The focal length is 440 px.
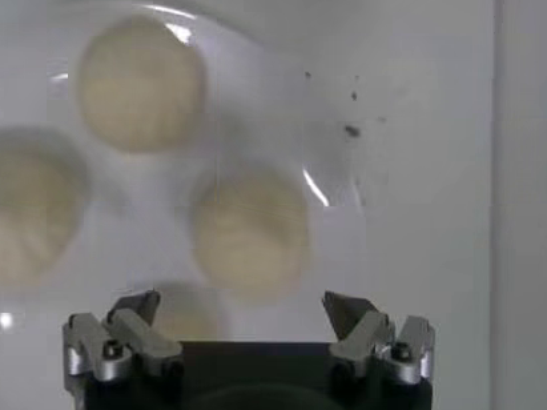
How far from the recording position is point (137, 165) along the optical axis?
0.284 m

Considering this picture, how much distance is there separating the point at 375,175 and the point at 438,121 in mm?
81

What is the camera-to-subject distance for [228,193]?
310 millimetres

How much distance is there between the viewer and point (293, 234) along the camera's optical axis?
0.327m

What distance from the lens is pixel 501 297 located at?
1.335 ft

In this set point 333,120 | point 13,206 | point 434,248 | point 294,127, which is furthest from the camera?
point 434,248

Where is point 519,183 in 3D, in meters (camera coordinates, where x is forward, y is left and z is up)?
(0.412, -0.214, 0.019)

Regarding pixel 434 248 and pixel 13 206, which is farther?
pixel 434 248

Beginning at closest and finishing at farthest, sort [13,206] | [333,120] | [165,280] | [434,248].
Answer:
[13,206] → [165,280] → [333,120] → [434,248]

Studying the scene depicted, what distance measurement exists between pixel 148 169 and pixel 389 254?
0.670 feet

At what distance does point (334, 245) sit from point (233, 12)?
7.41 inches

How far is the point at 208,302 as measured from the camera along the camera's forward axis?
0.301 meters

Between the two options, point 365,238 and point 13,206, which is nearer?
point 13,206

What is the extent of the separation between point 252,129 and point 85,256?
0.142m

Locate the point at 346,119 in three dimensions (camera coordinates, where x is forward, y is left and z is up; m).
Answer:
(0.359, -0.057, 0.068)

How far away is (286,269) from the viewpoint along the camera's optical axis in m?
0.325

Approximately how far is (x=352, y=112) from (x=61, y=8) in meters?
0.224

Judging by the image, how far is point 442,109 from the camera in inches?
15.72

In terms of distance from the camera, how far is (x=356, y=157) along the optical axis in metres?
0.361

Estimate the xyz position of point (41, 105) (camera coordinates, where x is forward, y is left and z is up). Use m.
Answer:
(0.256, 0.143, 0.061)

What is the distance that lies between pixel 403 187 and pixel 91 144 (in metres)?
0.249

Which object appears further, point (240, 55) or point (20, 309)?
point (240, 55)

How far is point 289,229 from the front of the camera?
1.071ft
